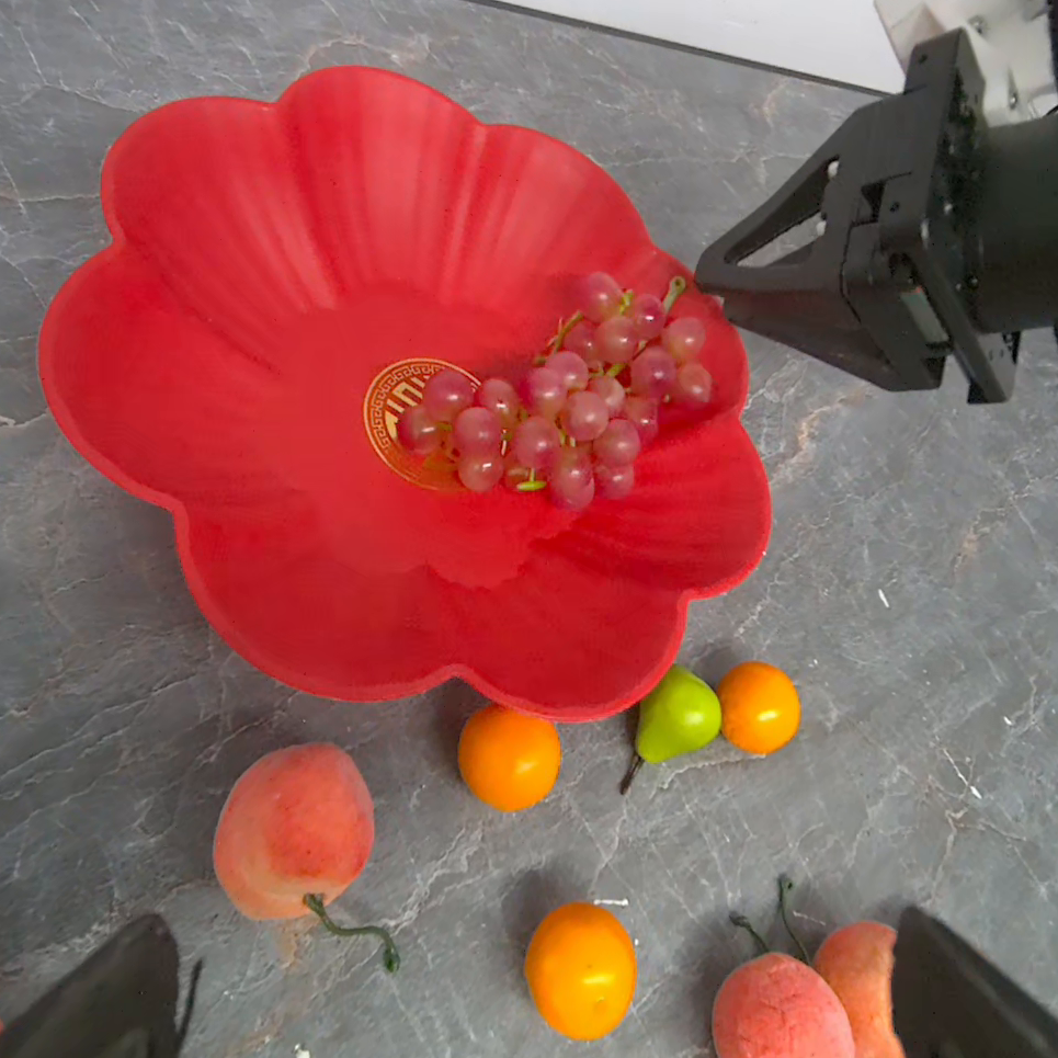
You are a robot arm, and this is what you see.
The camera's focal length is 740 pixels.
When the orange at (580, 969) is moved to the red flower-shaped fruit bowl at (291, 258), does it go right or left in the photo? left
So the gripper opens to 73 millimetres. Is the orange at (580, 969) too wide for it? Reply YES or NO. NO
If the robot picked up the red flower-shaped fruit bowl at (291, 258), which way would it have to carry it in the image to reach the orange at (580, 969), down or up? down
